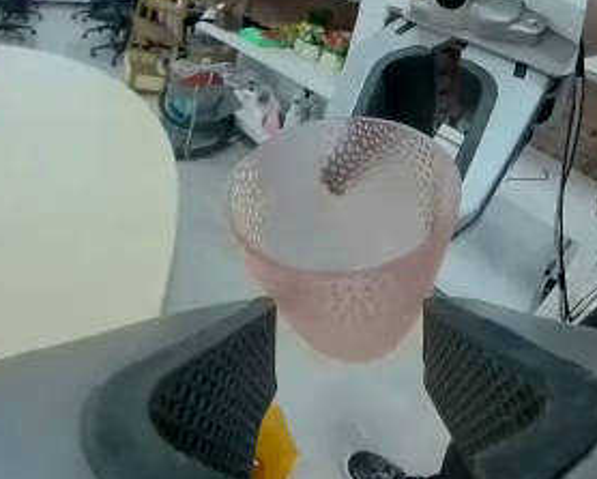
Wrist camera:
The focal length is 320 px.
Is it the spot at [239, 117] or the spot at [82, 224] that's farther from the camera?
Answer:
The spot at [239, 117]
What is the Euclidean distance between the spot at [179, 16] and the spot at [252, 132]? Roughly is fine.
Answer:
128 centimetres
Which object, the spot at [181, 245] or the spot at [179, 16], has more distance to the camera?
Answer:
The spot at [179, 16]
How far away does the spot at [91, 243] sit from the point where this was shot? Roughly is fine.
Answer:
24 centimetres
